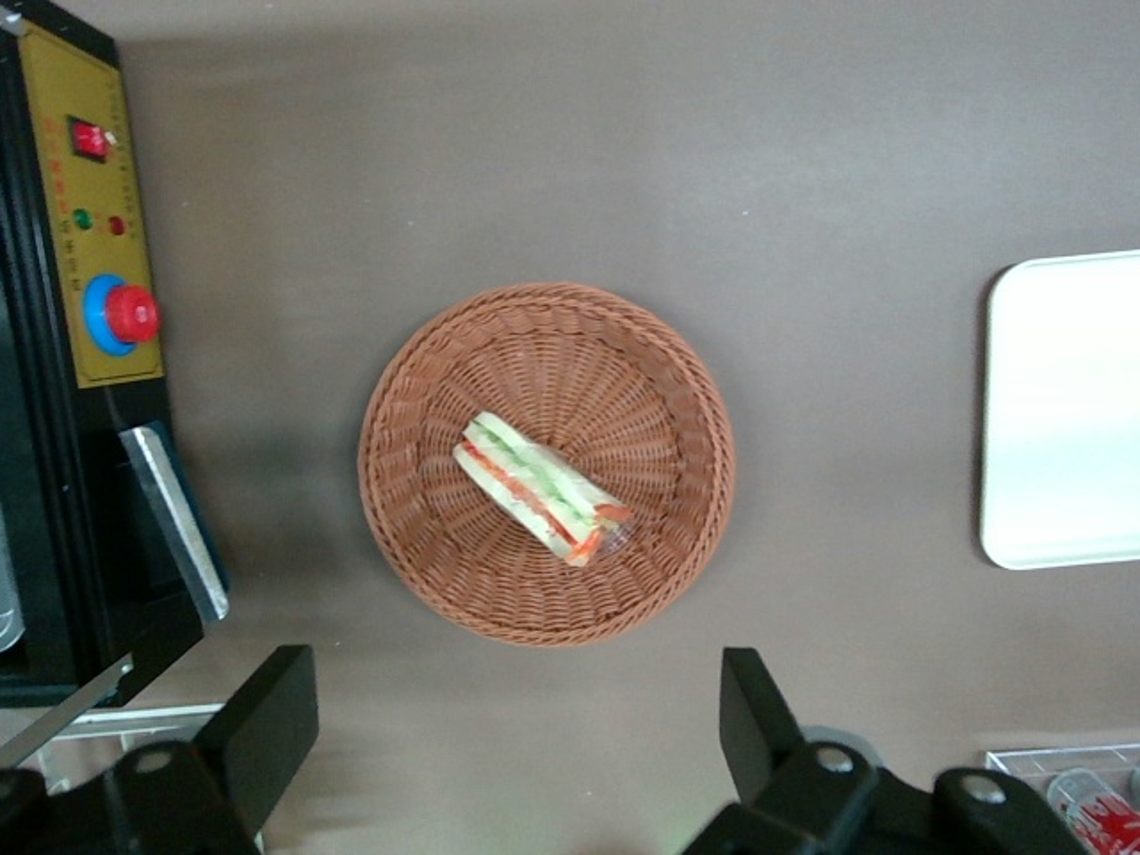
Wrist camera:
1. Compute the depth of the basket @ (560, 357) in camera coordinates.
56.3 cm
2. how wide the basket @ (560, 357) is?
29.1 cm
